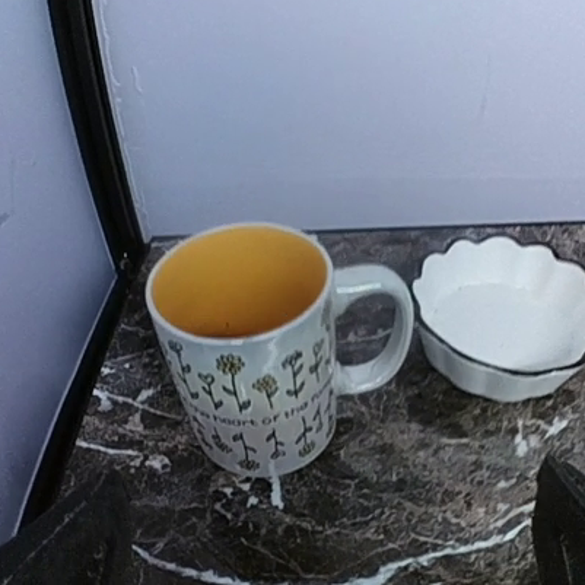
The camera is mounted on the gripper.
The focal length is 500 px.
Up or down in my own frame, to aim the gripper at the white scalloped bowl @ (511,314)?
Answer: Down
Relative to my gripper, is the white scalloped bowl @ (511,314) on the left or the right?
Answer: Right
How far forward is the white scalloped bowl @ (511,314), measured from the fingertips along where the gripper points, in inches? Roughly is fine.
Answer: 9 in
